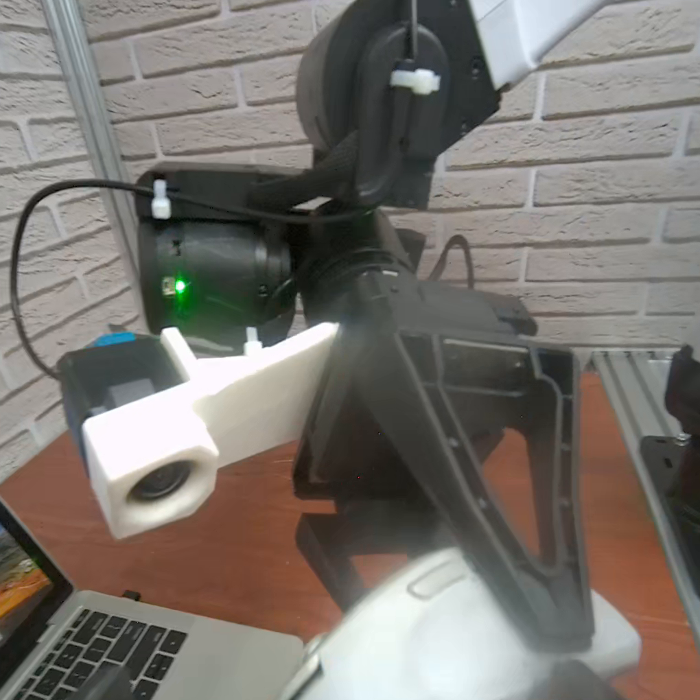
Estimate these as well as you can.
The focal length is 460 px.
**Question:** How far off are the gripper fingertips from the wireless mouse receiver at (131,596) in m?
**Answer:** 0.363 meters

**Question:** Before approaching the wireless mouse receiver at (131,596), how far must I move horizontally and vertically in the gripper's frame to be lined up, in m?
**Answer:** left: 0.180 meters, down: 0.217 meters

